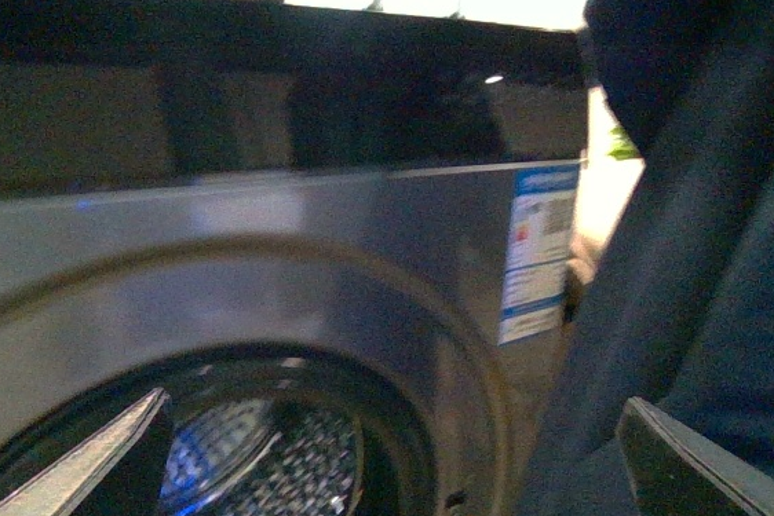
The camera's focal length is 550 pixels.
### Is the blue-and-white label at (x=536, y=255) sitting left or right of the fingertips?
right

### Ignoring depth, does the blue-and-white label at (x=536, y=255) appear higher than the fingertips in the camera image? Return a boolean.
true

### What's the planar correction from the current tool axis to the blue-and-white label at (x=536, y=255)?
right by 13.1 centimeters / down by 9.6 centimeters

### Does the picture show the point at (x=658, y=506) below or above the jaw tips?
below

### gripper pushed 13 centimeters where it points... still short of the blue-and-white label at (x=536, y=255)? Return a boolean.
true

